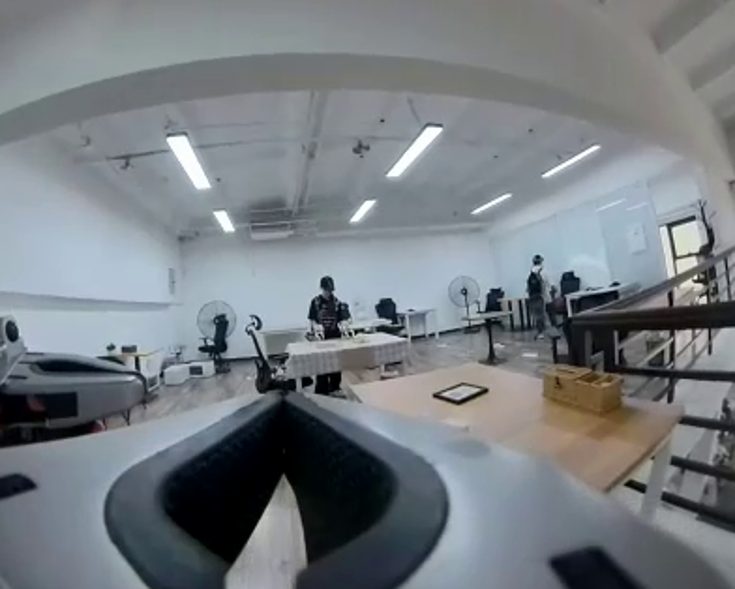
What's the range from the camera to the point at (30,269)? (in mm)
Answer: 1591
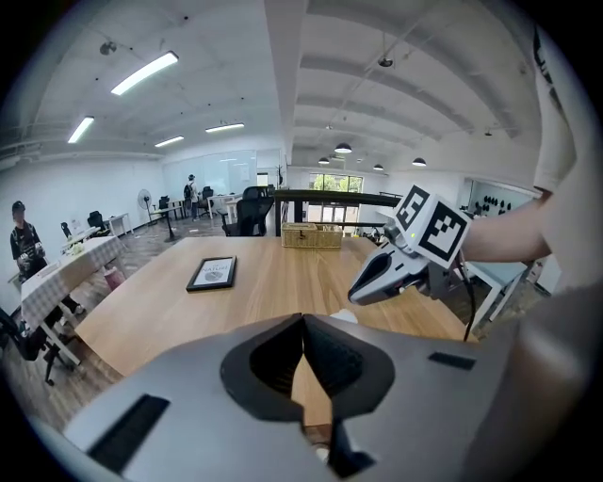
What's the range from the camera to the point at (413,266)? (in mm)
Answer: 149
